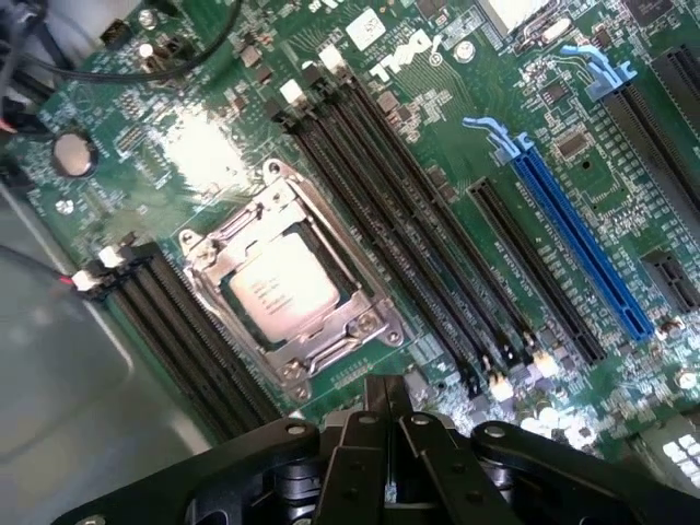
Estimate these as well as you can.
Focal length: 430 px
> What's the 3D distance the green motherboard at pixel x=207, y=153 to the metal-framed socket at pixel x=362, y=319?
A) 22 centimetres B) 11 centimetres C) 47 centimetres
B
> Give me the depth of the spot at pixel x=452, y=328.
A) 41 centimetres B) 87 centimetres C) 9 centimetres D) 19 centimetres
D
> Please tell me the depth of the cpu at pixel x=283, y=290 as seen from the camera.
A) 4 centimetres B) 12 centimetres C) 20 centimetres D) 7 centimetres
C
> Depth of the metal-framed socket at pixel x=362, y=319 from the viewer?
A) 19 centimetres B) 13 centimetres
A
> Depth reading at the green motherboard at pixel x=207, y=153?
A) 20 centimetres B) 10 centimetres
A
